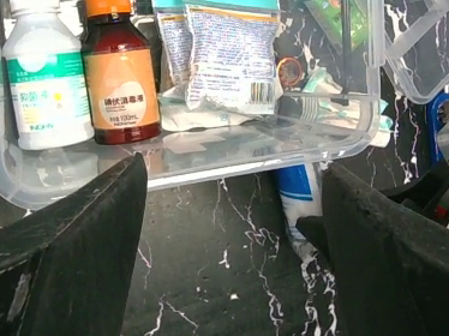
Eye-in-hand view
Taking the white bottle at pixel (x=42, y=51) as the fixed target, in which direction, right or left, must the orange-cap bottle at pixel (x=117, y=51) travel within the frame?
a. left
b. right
a.

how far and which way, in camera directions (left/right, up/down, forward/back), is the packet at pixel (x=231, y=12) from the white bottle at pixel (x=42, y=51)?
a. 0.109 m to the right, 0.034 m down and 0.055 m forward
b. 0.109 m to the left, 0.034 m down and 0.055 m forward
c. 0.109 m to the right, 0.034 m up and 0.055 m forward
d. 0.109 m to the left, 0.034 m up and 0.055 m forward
c.

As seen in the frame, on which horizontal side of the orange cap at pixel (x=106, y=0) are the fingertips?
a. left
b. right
b.

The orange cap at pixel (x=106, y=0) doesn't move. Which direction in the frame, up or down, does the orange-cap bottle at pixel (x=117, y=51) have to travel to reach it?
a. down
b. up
b.

